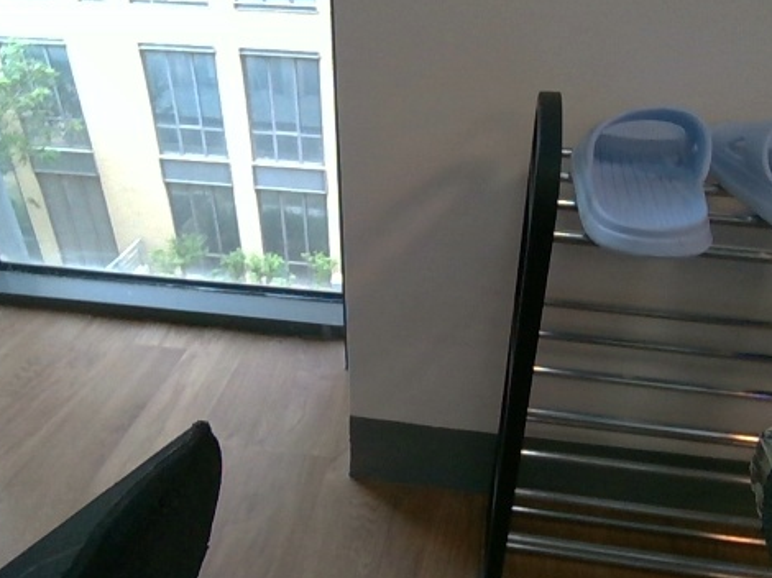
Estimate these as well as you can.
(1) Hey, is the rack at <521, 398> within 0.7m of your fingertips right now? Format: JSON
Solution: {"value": true}
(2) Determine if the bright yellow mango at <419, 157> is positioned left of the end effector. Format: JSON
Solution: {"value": null}
